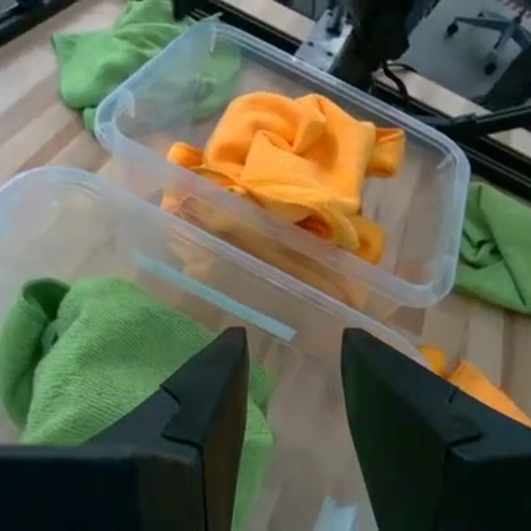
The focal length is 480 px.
Question: How far off is the orange towel seen at (x=291, y=154) from whoever took this picture?
Answer: 33.6 centimetres

Question: Based on the wrist camera, what up or down move of the end effector aligns it with the orange towel seen at (x=291, y=154)?
Answer: 1.7 centimetres up

